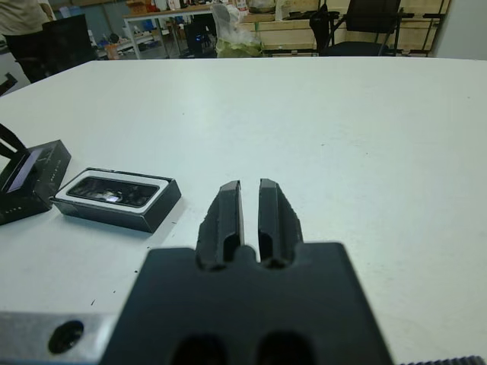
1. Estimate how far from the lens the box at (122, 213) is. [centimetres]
18.1 centimeters
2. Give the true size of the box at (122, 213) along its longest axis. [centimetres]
10.7 centimeters
